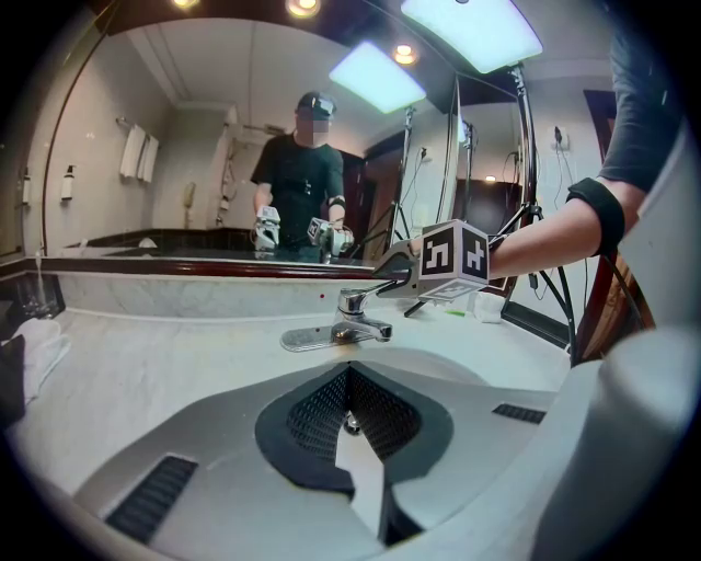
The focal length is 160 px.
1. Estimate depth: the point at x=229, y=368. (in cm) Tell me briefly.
Depth: 21 cm.
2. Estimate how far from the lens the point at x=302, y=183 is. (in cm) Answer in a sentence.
It's roughly 87 cm from the lens.
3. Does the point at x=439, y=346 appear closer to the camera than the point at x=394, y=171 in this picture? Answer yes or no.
Yes.
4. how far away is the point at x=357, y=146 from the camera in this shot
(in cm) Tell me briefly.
Maybe 155 cm.
